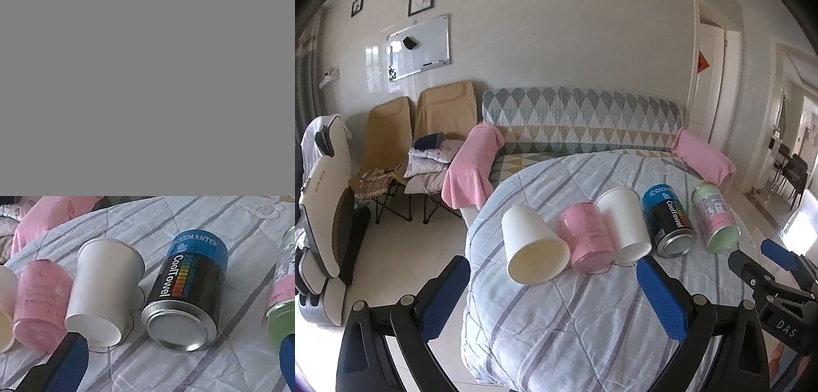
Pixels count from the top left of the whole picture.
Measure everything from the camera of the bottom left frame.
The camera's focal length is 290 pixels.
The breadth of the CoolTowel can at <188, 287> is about 57 millimeters.
